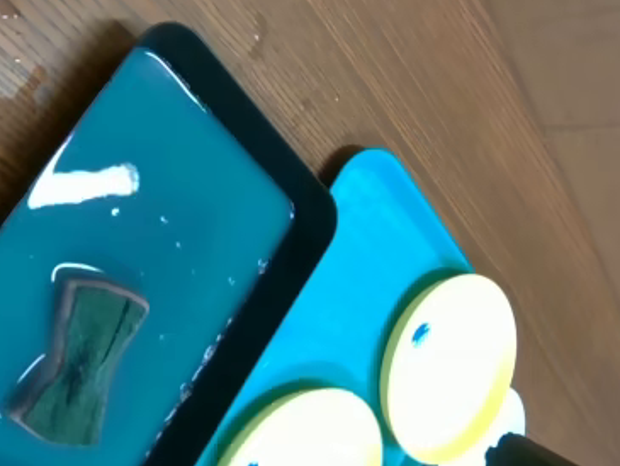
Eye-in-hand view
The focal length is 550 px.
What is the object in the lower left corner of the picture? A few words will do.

a green sponge

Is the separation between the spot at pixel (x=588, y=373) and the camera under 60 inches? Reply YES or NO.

YES.

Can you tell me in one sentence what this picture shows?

A dark-rimmed tray of liquid with a sponge in it sits on a wooden surface beside a bright blue tray holding pale yellow dishes.

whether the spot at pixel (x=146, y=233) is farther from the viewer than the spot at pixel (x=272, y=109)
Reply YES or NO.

NO.

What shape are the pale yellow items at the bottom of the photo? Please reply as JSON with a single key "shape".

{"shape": "round"}

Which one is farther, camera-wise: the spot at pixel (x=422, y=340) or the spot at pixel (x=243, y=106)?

The spot at pixel (x=422, y=340).

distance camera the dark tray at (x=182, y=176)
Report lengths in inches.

13.4 inches.

